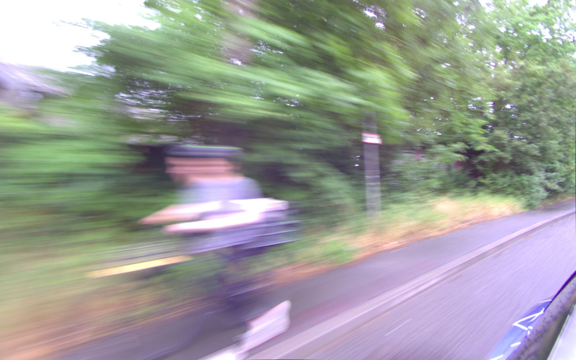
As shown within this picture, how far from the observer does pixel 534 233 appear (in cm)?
774

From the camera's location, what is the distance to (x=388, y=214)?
6.80m

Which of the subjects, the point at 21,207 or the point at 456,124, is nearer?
the point at 21,207

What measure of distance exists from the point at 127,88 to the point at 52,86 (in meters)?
1.68

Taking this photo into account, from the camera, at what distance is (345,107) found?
4760 mm

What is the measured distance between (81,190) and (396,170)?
786cm

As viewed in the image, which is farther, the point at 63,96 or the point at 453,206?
the point at 453,206

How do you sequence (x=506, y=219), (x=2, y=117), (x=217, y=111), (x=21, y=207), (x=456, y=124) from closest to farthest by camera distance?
(x=217, y=111) < (x=21, y=207) < (x=2, y=117) < (x=506, y=219) < (x=456, y=124)

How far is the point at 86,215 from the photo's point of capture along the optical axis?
4.47 m

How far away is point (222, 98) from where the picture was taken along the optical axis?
346 centimetres

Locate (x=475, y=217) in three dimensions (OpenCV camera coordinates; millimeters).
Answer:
(5974, 1239, 9295)

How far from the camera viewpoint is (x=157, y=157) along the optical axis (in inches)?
245

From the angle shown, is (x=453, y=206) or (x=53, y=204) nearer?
(x=53, y=204)

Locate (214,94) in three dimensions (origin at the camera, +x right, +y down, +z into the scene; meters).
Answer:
(-0.78, -0.88, 3.35)

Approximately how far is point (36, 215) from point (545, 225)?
12.2m

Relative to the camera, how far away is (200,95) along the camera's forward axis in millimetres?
3162

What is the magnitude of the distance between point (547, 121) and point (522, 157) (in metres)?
1.78

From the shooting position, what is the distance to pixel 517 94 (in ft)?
48.4

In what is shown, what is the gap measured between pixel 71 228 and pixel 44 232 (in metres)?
0.35

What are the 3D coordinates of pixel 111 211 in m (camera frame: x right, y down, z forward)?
(-2.62, 0.52, 4.53)

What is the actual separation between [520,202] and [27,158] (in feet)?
49.5

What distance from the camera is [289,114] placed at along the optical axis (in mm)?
5284

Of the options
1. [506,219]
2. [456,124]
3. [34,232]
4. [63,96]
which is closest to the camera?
[34,232]
